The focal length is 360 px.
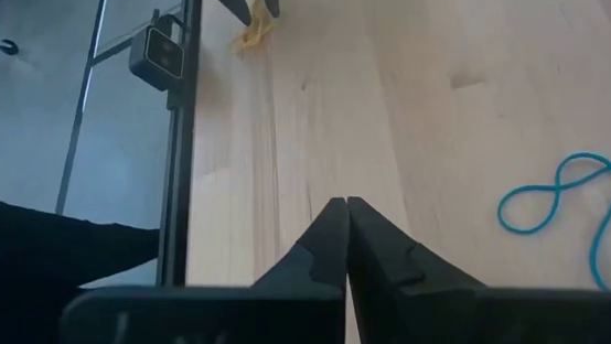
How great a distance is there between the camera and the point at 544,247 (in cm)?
19.2

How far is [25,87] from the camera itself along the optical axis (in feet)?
7.763

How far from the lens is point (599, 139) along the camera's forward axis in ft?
0.643

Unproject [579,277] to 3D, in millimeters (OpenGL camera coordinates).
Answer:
(139, -54, -182)

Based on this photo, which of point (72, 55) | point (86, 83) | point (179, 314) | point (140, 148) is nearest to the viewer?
point (179, 314)

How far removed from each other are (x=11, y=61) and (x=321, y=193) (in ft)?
10.956

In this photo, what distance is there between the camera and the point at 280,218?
10.80 inches

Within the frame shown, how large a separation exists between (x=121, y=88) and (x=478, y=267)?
6.593 ft

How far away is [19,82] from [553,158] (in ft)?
10.322

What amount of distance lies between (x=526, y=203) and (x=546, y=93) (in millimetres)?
71

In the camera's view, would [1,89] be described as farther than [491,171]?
Yes

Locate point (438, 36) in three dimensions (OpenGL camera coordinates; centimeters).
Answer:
(9.8, 10.0, -26.2)

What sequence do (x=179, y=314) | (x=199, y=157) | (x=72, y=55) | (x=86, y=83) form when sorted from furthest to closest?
(x=72, y=55)
(x=86, y=83)
(x=199, y=157)
(x=179, y=314)

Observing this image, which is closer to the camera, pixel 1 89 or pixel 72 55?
pixel 72 55

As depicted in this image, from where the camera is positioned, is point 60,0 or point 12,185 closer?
point 12,185

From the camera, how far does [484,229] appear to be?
0.684ft

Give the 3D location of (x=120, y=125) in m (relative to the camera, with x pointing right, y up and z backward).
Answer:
(-0.900, 0.229, -1.742)

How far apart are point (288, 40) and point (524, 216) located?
0.794ft

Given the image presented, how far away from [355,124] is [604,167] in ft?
0.494

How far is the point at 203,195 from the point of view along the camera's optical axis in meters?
0.319

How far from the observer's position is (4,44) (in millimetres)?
2532

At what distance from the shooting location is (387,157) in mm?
250

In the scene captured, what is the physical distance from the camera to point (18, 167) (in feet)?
6.783
